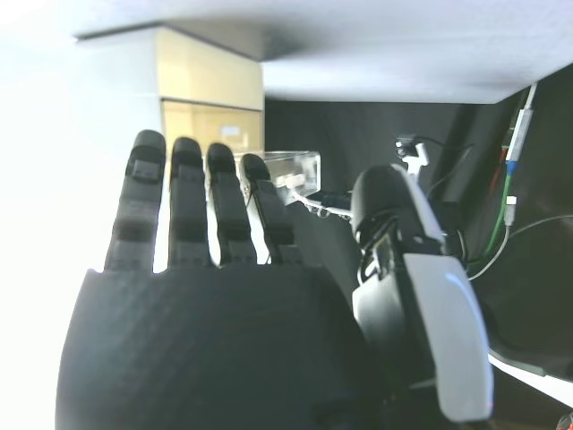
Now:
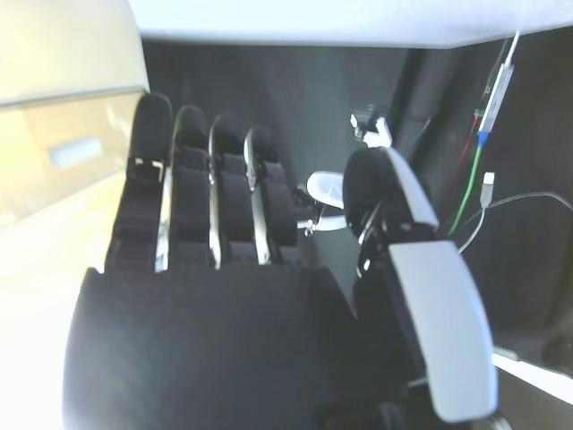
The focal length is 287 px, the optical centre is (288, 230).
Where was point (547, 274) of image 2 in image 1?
out of view
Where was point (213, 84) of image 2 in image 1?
[295, 129]
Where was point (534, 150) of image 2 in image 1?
out of view
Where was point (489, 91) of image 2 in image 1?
[513, 128]
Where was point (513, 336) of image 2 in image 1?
[543, 355]
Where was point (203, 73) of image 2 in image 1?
[288, 120]
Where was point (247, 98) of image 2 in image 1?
[320, 141]
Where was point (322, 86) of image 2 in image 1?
[384, 132]
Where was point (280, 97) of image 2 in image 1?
[348, 140]
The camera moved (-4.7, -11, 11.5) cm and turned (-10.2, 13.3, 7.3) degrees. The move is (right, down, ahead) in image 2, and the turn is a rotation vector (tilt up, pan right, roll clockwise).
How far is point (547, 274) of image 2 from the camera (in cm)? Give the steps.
Match in image 1: out of view, so can't triangulate
Depth by eye ≈ 97.5 cm
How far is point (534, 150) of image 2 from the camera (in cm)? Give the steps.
Match in image 1: out of view, so can't triangulate
Depth by eye ≈ 79.3 cm
